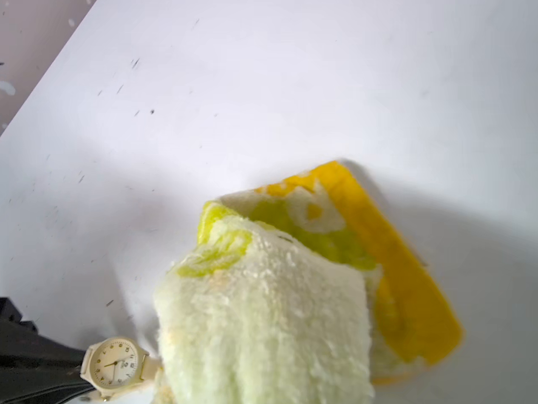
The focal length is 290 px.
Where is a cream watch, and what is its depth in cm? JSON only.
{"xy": [117, 365], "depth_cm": 18.6}
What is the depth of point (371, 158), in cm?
18.4
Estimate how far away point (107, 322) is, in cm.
24.1
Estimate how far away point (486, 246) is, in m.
0.14
